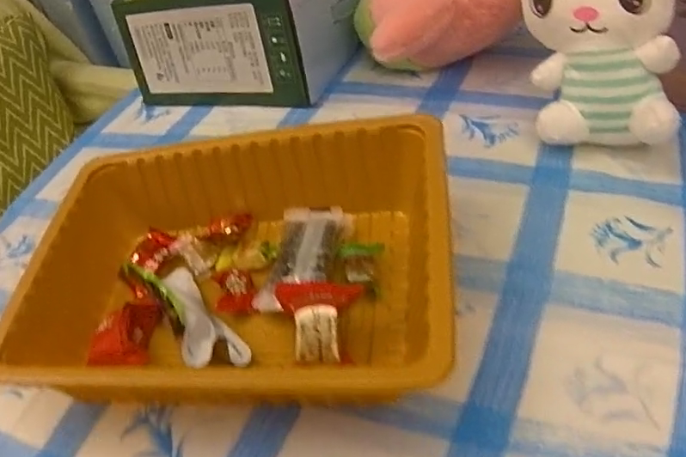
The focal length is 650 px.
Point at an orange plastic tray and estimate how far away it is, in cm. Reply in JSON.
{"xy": [379, 170], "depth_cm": 43.1}
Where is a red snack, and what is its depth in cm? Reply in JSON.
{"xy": [121, 340], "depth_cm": 39.3}
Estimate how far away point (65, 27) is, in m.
1.34
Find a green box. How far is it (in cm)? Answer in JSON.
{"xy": [250, 19], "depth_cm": 53.1}
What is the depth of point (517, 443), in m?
0.32
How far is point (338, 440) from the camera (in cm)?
34.6
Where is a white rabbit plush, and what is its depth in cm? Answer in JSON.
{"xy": [598, 7], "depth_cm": 38.3}
